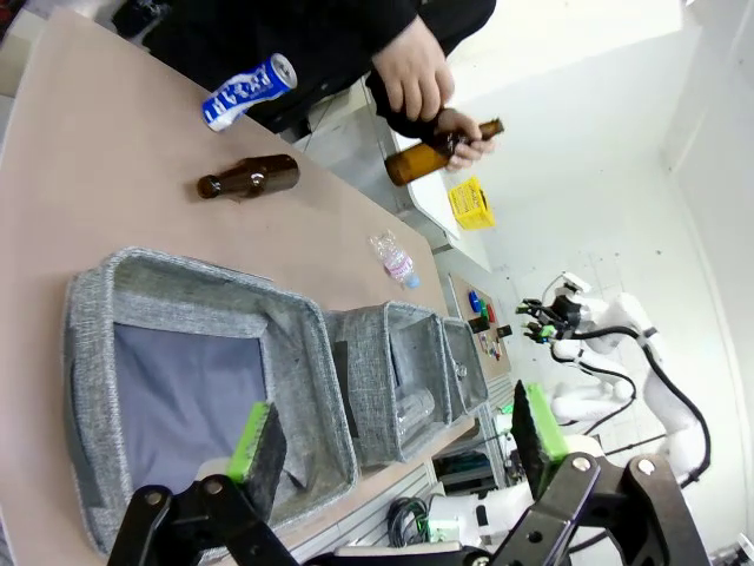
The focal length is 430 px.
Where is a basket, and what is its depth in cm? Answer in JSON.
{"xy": [473, 211], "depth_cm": 241.2}
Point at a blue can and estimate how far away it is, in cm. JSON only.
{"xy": [268, 81], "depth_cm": 46.7}
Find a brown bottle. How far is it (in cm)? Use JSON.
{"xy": [271, 173], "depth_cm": 53.7}
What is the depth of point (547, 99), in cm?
232.5
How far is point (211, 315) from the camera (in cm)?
42.1
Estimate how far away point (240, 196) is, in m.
0.52
